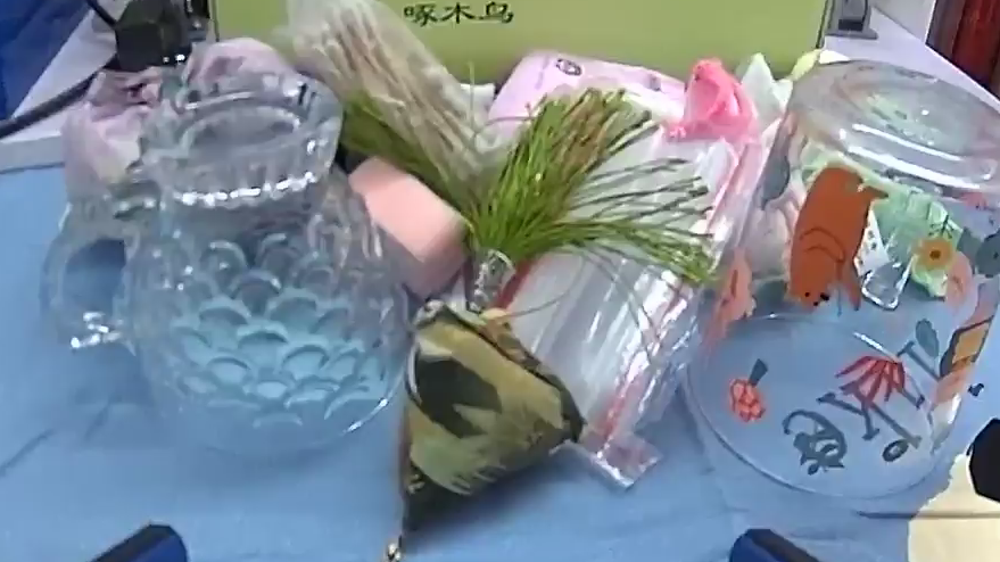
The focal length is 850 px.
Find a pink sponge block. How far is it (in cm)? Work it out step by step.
Position in the image: (413, 217)
Opposite edges: (381, 160), (450, 281)
Apparent size = sqrt((450 - 381)^2 + (281 - 160)^2) = 139 px
True size ≈ 4.3 cm
Depth = focal length * true size / apparent size = 850 * 4.3 / 139 = 26.3 cm
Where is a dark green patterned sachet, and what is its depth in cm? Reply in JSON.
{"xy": [480, 416], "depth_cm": 20.1}
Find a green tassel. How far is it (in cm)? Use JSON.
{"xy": [556, 189], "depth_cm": 24.4}
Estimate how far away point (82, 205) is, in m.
0.211
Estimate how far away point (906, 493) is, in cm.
21.6
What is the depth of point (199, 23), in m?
0.427
